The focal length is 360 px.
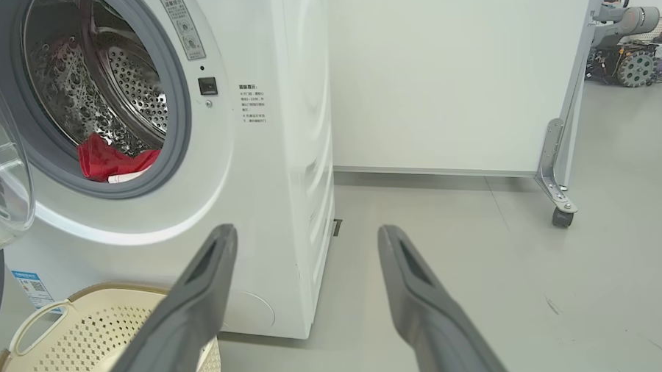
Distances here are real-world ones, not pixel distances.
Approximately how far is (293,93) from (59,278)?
0.559 meters

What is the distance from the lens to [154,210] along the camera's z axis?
21.13 inches

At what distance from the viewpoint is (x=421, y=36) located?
37.82 inches

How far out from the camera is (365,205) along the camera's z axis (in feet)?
3.687

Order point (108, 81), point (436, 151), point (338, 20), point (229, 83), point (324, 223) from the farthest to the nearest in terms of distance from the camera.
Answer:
1. point (436, 151)
2. point (338, 20)
3. point (324, 223)
4. point (108, 81)
5. point (229, 83)

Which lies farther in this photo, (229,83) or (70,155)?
(70,155)

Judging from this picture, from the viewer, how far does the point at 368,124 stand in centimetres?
108.9

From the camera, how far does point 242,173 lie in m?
0.476

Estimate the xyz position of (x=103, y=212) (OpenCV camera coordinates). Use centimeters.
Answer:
(-36.8, 4.1, 55.2)

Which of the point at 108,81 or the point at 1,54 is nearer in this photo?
the point at 1,54

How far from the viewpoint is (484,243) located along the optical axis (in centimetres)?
94.6

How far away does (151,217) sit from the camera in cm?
54.3

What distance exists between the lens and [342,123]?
109.3 centimetres

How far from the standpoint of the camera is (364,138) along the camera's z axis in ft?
3.649

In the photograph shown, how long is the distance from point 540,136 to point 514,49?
25.5cm

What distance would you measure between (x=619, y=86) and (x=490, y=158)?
1.814 metres

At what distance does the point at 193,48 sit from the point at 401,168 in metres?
0.822

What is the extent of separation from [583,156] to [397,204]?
77.9 centimetres

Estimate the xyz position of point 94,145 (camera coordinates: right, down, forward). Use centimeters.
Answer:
(-40.5, -7.2, 59.7)

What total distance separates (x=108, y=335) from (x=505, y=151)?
3.561ft

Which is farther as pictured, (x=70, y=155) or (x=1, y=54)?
(x=70, y=155)

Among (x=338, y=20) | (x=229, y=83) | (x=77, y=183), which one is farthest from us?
(x=338, y=20)

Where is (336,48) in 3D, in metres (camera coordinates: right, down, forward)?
(0.011, -0.350, 0.990)
